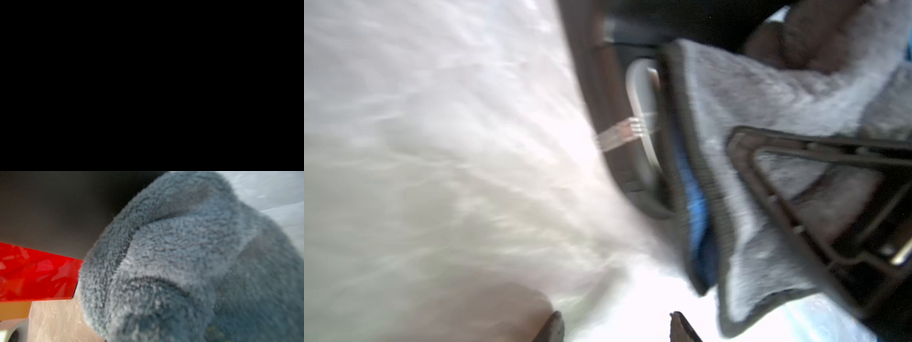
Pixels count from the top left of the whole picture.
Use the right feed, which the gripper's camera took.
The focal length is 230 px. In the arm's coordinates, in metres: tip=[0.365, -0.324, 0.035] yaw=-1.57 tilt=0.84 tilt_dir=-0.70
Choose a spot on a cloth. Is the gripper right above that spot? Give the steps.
Cloth: pixel (777, 109)
Going straight down, the gripper lands at: (597, 311)
Error right in the image ≈ 0.046 m
Error up in the image ≈ 0.081 m
Image right, in the arm's axes = (cos(yaw), sin(yaw)) = (cos(-1.57), sin(-1.57)) = (0.001, -1.000)
Image up, in the arm's axes = (-sin(yaw), cos(yaw)) = (1.000, 0.001)
Move = error right × image right + error up × image up = 0.046 × (0.001, -1.000) + 0.081 × (1.000, 0.001) = (0.081, -0.046) m
Target = tip + move = (0.365, -0.324) + (0.081, -0.046) = (0.446, -0.370) m
Length of the move = √(0.081² + (-0.046)²) = 0.093 m
Lined up (within 0.02 m)? 0.093 ≥ 0.02, so no
